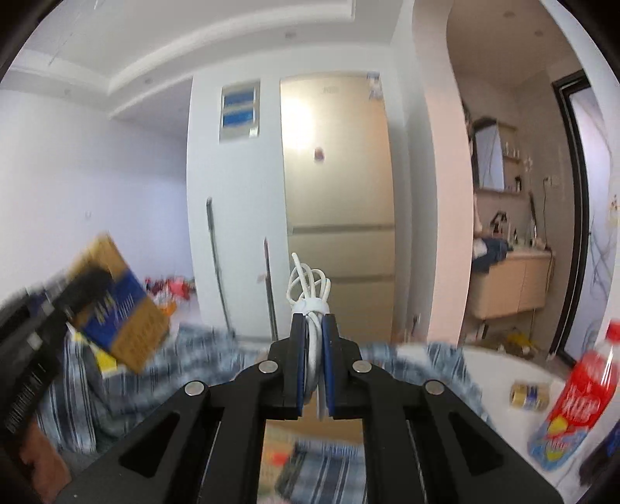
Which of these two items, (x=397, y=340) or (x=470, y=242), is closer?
(x=470, y=242)

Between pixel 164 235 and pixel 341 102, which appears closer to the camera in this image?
pixel 341 102

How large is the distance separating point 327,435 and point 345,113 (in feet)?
3.908

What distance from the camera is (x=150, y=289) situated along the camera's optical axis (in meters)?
2.441

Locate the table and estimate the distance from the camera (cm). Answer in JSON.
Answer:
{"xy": [488, 368], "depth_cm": 35.5}

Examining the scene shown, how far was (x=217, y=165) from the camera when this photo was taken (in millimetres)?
1602

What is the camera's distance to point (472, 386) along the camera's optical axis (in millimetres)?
290

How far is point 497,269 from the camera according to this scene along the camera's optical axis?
105.6cm

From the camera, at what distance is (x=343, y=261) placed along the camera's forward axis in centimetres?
112.2

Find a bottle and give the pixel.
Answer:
(577, 399)

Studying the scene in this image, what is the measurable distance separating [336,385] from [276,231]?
161.3cm

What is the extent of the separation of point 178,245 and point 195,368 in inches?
129.05

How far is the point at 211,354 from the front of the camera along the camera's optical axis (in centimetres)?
47.7

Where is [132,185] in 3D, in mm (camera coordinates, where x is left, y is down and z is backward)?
(2187, -903, -2252)

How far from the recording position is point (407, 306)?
5.362ft

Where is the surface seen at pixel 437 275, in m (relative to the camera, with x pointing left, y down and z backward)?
(-0.691, 0.092, -1.150)

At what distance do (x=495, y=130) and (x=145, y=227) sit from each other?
3893 mm

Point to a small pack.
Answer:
(529,396)

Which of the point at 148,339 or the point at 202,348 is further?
the point at 202,348

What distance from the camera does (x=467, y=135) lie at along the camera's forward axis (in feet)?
3.168
